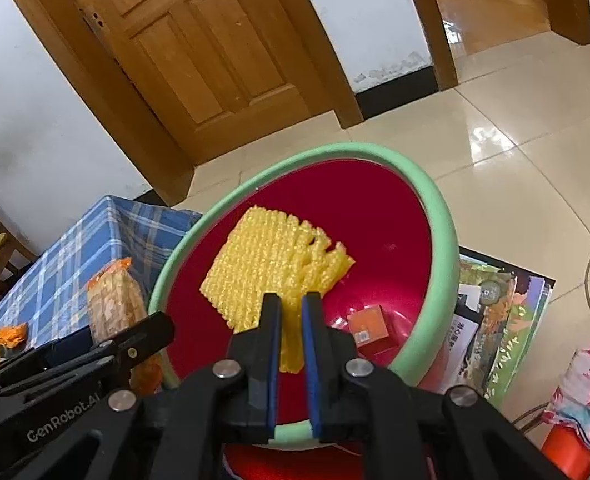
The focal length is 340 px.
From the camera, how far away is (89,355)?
120 mm

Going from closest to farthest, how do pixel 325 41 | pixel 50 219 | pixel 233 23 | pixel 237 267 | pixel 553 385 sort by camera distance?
pixel 237 267
pixel 553 385
pixel 325 41
pixel 233 23
pixel 50 219

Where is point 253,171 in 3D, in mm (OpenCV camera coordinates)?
(-177, -290, 1415)

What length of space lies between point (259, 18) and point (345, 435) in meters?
1.453

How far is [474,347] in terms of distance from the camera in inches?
14.26

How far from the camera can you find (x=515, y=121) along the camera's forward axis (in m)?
0.929

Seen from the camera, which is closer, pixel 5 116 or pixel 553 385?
pixel 553 385

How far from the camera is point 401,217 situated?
281 mm

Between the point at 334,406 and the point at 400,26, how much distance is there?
1.313 meters

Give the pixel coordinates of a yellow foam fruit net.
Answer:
(271, 265)

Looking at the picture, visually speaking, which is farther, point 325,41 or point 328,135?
point 328,135

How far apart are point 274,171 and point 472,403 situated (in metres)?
0.279

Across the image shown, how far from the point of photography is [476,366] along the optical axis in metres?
0.349

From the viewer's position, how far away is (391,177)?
245 millimetres

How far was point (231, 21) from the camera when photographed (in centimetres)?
117.4

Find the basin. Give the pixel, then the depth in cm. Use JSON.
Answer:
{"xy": [446, 231], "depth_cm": 18.2}

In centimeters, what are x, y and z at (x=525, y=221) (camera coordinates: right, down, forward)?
(57.7, -3.6, 71.1)

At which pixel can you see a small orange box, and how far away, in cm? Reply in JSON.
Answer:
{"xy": [371, 326], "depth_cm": 38.9}

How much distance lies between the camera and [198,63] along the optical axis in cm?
130.7

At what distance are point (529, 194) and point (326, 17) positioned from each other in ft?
2.864
